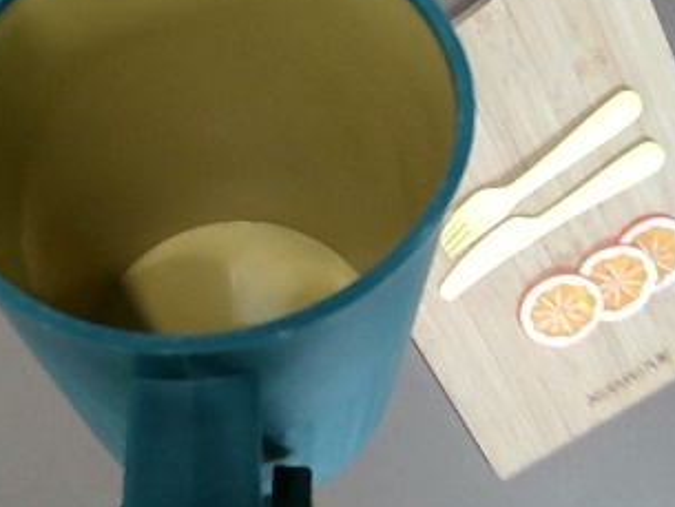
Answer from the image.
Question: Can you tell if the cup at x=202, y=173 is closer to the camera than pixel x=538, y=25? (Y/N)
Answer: Y.

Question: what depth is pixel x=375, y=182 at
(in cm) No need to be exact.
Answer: Approximately 17 centimeters.

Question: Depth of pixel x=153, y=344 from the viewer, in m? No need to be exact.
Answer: 0.10 meters.

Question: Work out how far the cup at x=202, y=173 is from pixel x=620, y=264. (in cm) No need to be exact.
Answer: Estimated: 48 centimeters.

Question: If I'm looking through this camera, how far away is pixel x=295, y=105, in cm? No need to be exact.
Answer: Estimated at 17 centimeters.

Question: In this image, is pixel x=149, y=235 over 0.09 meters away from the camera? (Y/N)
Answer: Y.

